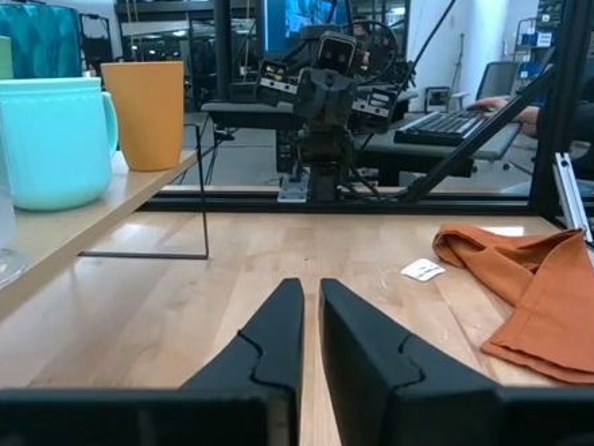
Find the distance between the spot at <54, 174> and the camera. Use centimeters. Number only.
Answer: 29
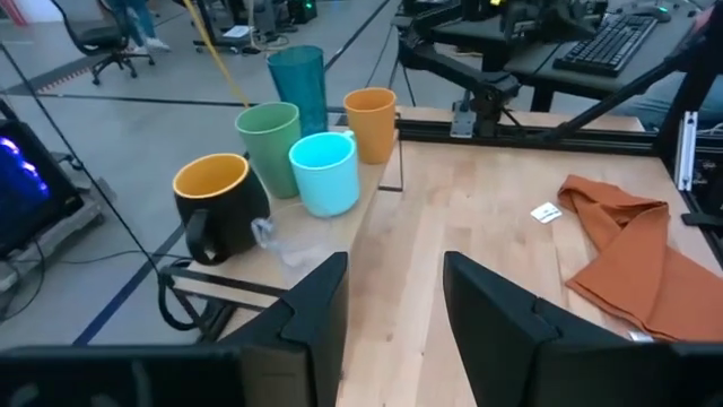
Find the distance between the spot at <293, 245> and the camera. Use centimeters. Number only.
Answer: 47
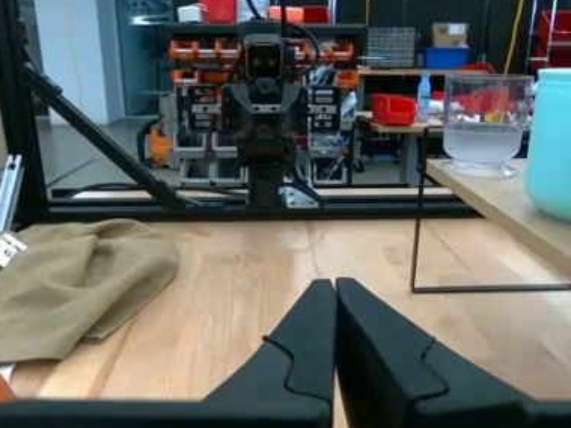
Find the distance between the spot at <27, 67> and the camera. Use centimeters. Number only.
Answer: 68
